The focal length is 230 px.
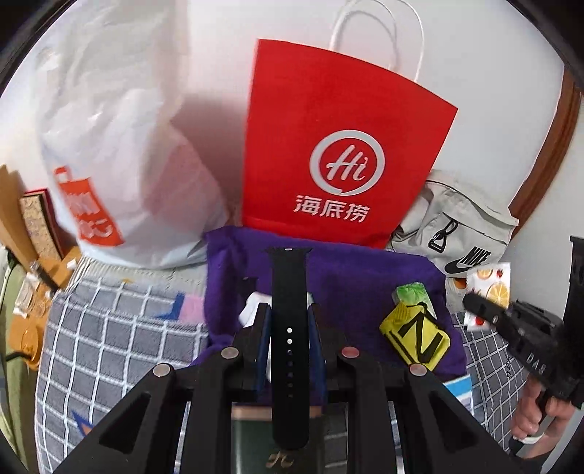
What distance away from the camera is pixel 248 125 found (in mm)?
197

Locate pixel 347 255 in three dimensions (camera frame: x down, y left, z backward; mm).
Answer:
(3, -86, -318)

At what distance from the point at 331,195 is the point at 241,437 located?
0.266 meters

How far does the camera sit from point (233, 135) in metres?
0.296

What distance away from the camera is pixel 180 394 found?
0.206 feet

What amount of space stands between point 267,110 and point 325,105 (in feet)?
0.181

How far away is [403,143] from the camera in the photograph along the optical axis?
0.664 ft

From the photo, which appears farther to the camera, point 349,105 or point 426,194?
point 426,194

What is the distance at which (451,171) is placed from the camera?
0.352 m

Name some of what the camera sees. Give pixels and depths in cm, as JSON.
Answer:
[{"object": "yellow-black pouch", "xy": [416, 335], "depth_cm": 24.8}, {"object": "purple towel", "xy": [350, 270], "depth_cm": 32.5}, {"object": "white plastic bag", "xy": [120, 146], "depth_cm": 11.9}, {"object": "checked bedcover", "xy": [109, 346], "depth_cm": 18.8}, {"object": "red paper bag", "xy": [336, 146], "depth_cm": 21.1}, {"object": "black watch strap", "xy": [288, 292], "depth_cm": 12.1}]

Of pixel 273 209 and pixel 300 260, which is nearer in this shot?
pixel 300 260

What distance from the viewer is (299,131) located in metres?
0.200

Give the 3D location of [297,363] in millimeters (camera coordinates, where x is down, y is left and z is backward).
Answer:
(55, -4, -103)

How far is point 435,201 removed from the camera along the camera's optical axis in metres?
0.286

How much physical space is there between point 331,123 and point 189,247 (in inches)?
8.33

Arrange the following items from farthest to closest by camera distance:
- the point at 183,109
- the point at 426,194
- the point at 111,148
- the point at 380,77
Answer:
the point at 426,194 > the point at 183,109 > the point at 380,77 > the point at 111,148

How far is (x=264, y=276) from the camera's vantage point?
296 millimetres

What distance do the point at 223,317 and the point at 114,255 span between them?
0.165 metres
